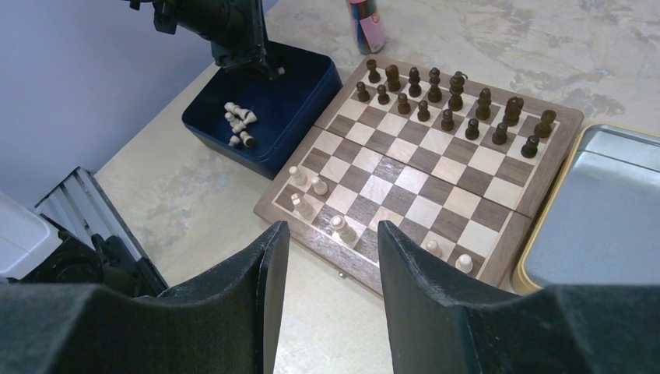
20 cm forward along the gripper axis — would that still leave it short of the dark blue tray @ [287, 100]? Yes
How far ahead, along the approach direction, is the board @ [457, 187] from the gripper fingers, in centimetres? Along the tool axis, the board sits beyond the tool tip by 15.4 cm.
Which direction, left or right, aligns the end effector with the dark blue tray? Horizontally, the dark blue tray is offset from the gripper to the left.
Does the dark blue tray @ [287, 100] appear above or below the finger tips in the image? The dark blue tray @ [287, 100] appears above the finger tips in the image.
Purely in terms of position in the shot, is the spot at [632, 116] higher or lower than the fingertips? In the shot, the spot at [632, 116] appears higher than the fingertips.
